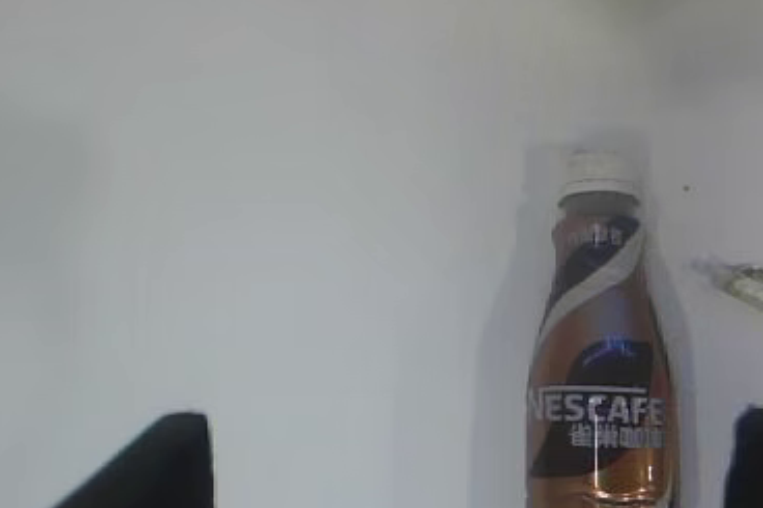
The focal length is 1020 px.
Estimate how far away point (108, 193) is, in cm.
44.7
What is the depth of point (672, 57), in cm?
45.2
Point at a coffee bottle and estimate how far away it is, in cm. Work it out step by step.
Pixel: (610, 370)
Edge pixels: (529, 369), (670, 369)
Size in the image = 670 - 529 = 141 px
Actual size ≈ 5.3 cm
Distance from the camera = focal length * actual size / size in the image = 1020 * 5.3 / 141 = 38.3 cm
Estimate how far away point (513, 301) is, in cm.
43.5
